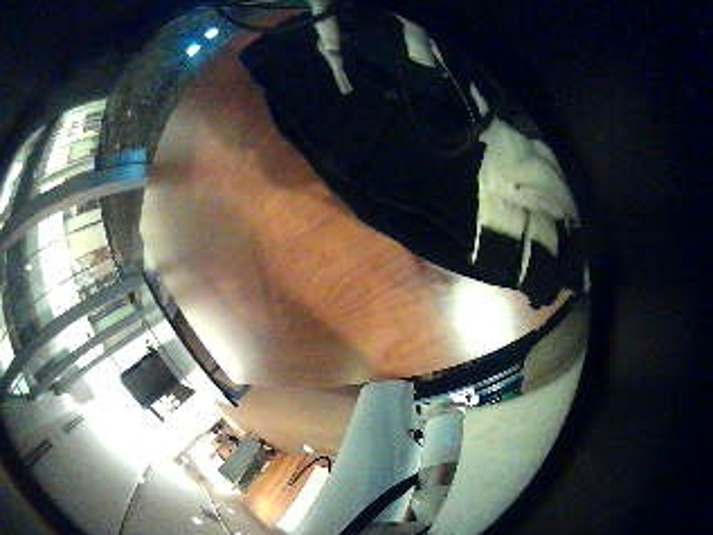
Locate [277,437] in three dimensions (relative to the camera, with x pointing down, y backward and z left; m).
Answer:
(3.859, -2.326, 1.400)

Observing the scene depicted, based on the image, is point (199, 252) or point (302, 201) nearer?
point (302, 201)

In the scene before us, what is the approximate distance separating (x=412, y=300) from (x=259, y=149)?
232mm

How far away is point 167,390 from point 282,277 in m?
5.365

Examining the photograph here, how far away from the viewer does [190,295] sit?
25.3 centimetres

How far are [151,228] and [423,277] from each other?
0.579 metres

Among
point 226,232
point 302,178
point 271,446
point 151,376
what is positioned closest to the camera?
point 302,178

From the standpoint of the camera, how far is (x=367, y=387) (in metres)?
1.040

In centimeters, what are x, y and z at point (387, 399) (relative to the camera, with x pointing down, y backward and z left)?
(77.0, -87.6, -25.7)

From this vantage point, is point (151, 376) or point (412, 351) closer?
point (412, 351)

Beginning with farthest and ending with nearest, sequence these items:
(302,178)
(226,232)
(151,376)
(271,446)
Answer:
(271,446) → (151,376) → (226,232) → (302,178)

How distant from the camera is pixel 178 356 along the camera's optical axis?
0.472 m

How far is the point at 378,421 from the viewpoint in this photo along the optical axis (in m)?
0.738

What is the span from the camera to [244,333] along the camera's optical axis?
247mm

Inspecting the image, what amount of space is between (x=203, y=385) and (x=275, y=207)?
41.11 inches

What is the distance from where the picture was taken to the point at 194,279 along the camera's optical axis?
233 millimetres

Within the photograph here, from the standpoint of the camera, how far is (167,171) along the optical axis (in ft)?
0.547

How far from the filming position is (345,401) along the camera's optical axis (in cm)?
132.6

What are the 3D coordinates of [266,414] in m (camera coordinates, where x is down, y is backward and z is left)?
(2.612, -1.956, 1.360)

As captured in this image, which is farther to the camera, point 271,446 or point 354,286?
point 271,446

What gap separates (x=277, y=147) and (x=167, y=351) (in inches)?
54.83

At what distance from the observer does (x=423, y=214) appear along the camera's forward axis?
145 millimetres

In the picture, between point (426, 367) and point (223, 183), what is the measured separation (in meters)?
0.356
